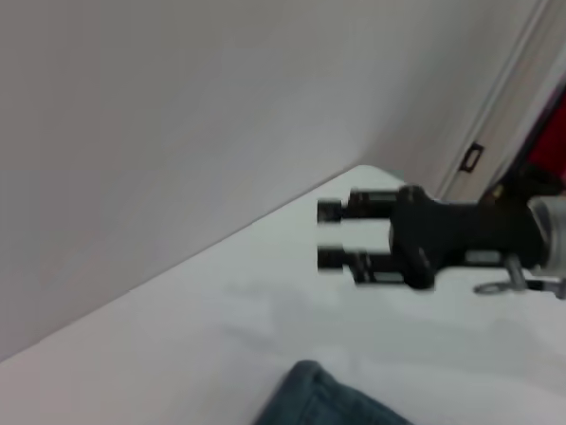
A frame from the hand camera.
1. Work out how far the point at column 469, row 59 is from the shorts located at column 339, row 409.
Roughly 75.6 cm in a straight line.
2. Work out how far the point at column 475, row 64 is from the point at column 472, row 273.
Roughly 53.9 cm in a straight line.
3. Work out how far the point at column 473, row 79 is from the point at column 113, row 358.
Roughly 91.9 cm in a straight line.
